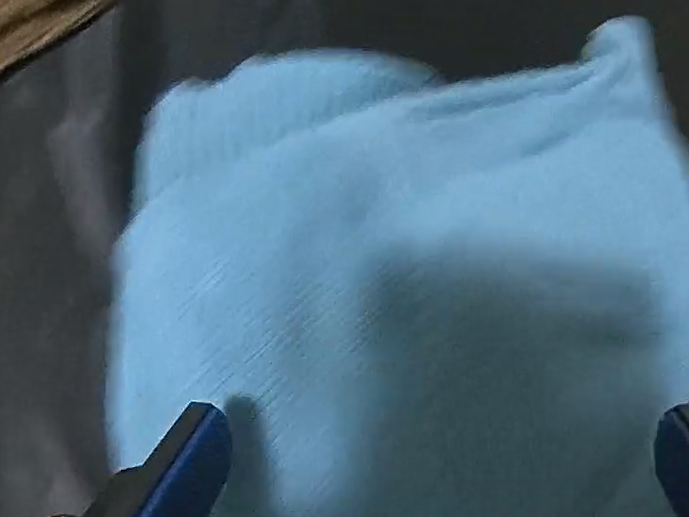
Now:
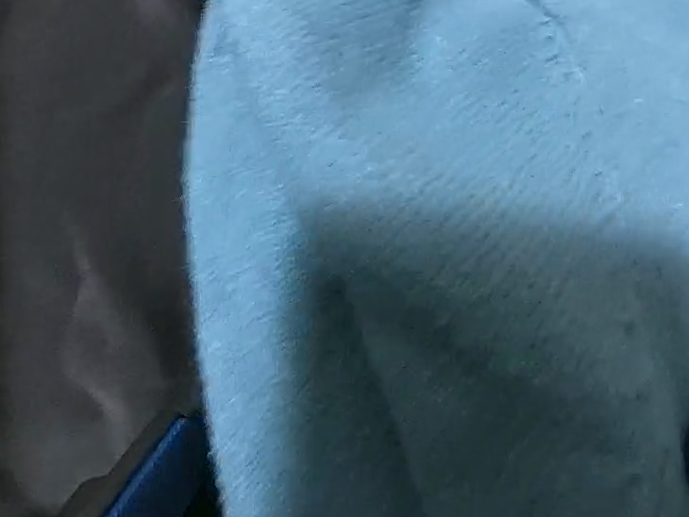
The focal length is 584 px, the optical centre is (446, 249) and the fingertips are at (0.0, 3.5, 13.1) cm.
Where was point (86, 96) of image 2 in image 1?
[43, 320]
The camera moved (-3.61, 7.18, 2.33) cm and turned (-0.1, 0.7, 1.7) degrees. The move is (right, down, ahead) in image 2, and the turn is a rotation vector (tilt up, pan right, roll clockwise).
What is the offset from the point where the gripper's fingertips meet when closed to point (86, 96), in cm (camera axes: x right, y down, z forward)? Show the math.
In image 1: (43, 320)
Lens distortion: too large to triangulate
Estimated depth ≈ 14.3 cm
Right of the camera ≈ -10.5 cm
Down from the camera ≈ -4.5 cm
From the fingertips = (right, down, depth) - fingertips = (-10.5, -4.5, 14.3) - (0.0, 3.5, 13.1) = (-10.5, -8.0, 1.2) cm
Between the fingers? no
